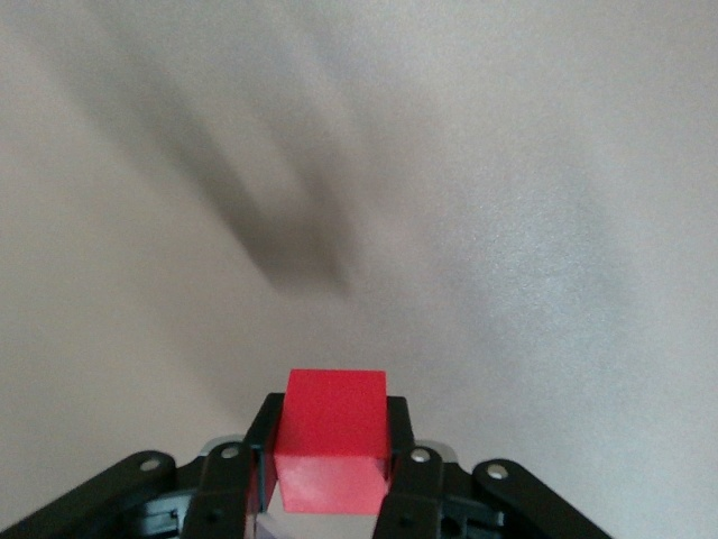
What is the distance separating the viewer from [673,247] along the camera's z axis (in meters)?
0.179

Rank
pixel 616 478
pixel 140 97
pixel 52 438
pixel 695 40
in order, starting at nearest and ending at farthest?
pixel 695 40 → pixel 140 97 → pixel 616 478 → pixel 52 438

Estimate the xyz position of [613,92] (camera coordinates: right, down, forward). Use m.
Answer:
(0.090, -0.066, 0.155)

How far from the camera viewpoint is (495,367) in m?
0.218

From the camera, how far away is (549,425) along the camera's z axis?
0.231 metres

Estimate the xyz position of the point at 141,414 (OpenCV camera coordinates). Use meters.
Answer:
(-0.135, 0.086, 0.265)

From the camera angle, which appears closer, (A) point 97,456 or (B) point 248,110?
(B) point 248,110

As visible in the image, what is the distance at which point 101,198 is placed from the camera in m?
0.202

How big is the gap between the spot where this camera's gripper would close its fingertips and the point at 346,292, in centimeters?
7.1

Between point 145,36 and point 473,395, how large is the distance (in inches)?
8.68

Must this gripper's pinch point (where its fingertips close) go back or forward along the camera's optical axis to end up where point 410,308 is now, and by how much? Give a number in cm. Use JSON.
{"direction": "forward", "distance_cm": 4.5}

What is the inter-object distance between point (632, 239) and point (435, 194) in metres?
0.084

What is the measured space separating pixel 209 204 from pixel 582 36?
16.4 centimetres

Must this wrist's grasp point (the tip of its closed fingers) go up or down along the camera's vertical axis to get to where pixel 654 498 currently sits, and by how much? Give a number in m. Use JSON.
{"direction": "down", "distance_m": 0.065}

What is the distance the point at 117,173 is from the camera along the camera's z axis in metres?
0.196

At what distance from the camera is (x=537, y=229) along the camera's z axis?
0.183 meters

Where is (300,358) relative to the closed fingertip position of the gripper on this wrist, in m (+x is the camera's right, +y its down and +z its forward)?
(-0.023, -0.017, 0.069)

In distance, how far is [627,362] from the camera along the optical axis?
0.679 feet

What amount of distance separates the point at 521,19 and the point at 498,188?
6.0 centimetres

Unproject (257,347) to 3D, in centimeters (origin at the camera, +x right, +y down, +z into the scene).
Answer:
(-5.6, 3.9, 23.4)

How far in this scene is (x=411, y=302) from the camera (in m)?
0.208

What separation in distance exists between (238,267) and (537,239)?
14.0 centimetres

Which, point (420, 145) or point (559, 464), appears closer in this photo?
point (420, 145)

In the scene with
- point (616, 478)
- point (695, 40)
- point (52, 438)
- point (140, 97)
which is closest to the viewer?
point (695, 40)

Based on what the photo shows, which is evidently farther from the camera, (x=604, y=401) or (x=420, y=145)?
(x=604, y=401)

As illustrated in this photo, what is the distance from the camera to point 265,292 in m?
0.218

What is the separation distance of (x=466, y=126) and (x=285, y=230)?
0.298 ft
